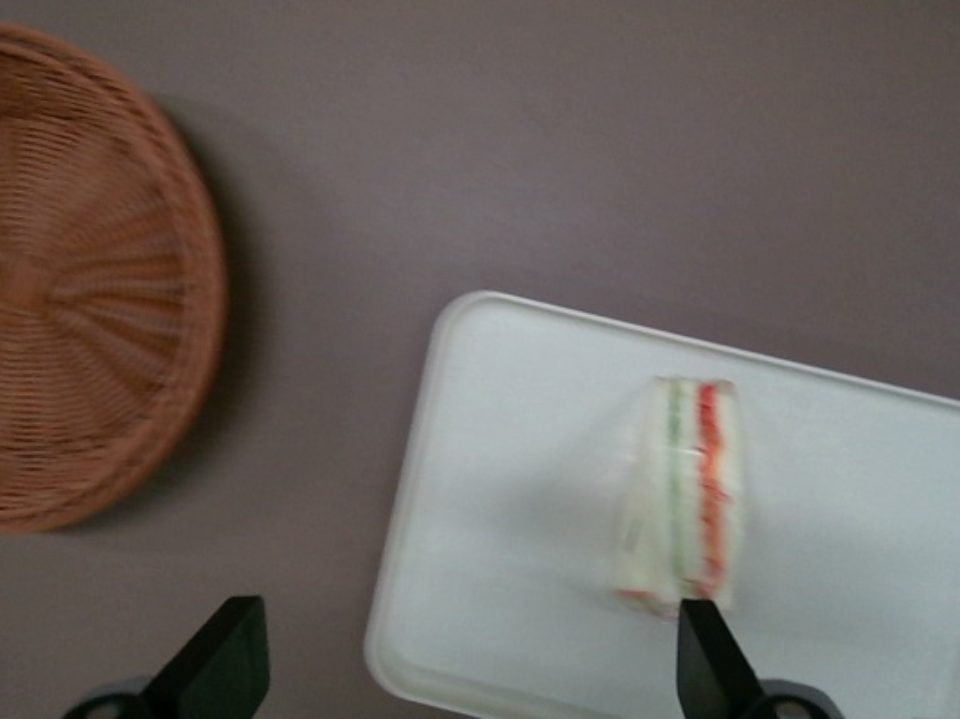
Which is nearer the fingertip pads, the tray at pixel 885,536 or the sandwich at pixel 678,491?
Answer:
the sandwich
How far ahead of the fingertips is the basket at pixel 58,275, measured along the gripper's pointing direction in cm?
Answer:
29.0cm
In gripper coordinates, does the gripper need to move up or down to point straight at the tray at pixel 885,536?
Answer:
down
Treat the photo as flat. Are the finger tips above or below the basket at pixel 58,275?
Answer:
below
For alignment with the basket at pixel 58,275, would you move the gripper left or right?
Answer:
left
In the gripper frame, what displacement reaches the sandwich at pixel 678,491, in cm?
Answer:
9.3cm right, 4.0cm down, 20.6cm forward
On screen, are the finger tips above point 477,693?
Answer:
yes
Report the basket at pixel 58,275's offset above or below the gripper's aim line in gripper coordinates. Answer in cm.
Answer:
7.3cm up
